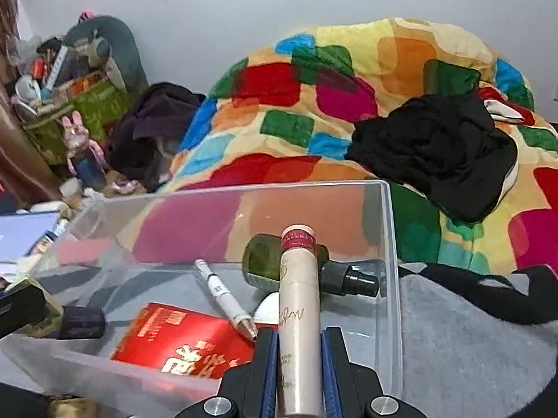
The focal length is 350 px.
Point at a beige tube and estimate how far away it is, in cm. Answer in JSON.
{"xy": [300, 295], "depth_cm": 12.9}
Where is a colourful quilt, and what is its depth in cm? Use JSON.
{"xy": [277, 121], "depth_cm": 66.1}
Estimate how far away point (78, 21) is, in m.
1.345
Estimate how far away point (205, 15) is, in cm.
135.8
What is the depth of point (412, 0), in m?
1.190
